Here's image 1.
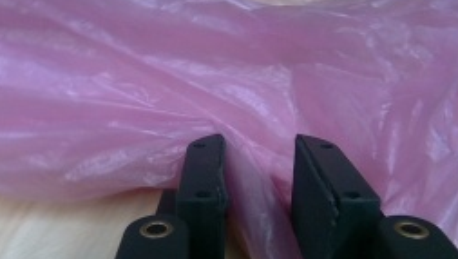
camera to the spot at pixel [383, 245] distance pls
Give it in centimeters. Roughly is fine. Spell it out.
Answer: Seven centimetres.
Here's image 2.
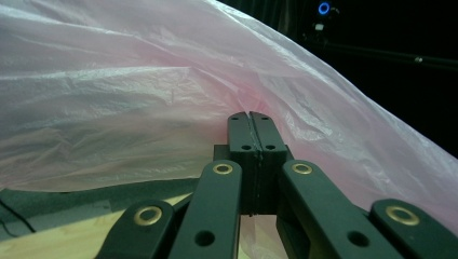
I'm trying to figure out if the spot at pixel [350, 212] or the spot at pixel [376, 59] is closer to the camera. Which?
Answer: The spot at pixel [350, 212].
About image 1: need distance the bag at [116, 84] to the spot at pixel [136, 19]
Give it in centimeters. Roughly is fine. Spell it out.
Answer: Three centimetres.
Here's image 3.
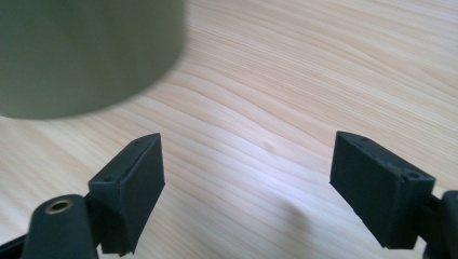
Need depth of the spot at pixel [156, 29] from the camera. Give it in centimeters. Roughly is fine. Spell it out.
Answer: Fourteen centimetres.
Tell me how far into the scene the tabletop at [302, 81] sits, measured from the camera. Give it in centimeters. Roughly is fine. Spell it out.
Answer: Seventeen centimetres.
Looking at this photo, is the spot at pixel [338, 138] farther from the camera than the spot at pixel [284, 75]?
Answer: Nope.
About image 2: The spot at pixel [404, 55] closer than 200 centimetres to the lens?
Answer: Yep.
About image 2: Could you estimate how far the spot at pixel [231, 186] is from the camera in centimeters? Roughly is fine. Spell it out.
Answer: Seven centimetres.
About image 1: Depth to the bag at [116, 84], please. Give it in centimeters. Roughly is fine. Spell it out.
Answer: Eleven centimetres.
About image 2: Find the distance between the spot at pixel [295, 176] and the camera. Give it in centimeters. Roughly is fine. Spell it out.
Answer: Seven centimetres.
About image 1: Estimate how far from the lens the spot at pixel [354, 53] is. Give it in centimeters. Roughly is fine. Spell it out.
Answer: Twelve centimetres.
